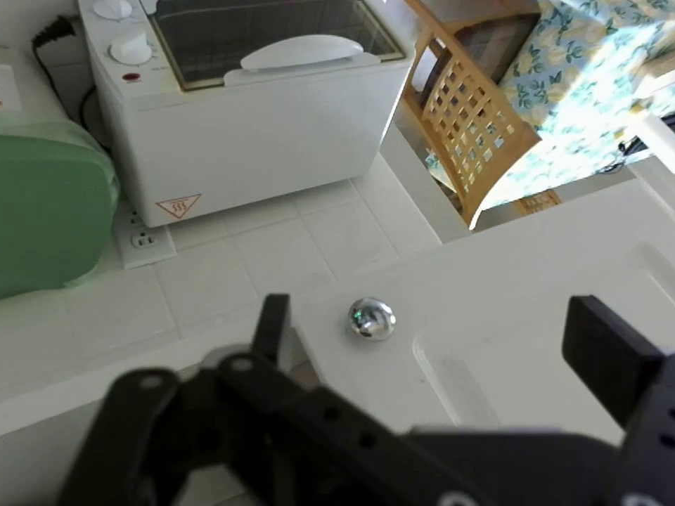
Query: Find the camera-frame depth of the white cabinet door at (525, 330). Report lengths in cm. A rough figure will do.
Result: 37 cm.
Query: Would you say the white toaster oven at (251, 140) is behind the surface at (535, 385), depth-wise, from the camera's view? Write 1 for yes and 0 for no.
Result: 1
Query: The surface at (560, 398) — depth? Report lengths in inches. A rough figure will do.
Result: 14 in.
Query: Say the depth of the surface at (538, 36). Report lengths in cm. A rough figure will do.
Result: 177 cm.
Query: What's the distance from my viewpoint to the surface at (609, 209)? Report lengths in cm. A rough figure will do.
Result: 46 cm.
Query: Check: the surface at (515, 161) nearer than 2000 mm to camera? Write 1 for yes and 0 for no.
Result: 1
